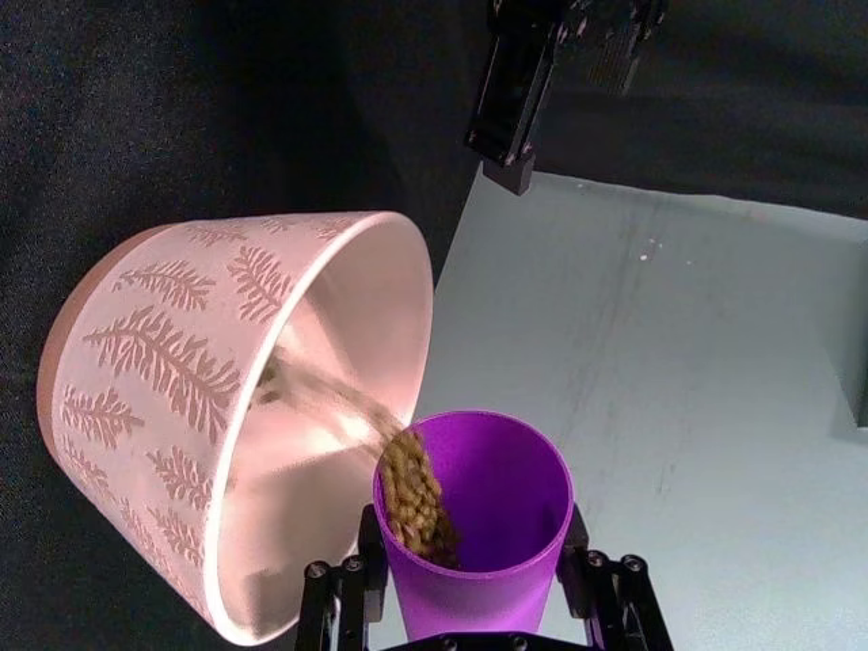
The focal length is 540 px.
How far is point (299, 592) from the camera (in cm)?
17.9
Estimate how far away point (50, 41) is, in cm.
13.2
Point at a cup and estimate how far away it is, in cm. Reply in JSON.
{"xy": [478, 522], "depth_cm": 16.8}
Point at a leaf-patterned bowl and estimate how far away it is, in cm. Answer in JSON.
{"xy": [153, 357], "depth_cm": 12.8}
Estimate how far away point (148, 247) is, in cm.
15.8
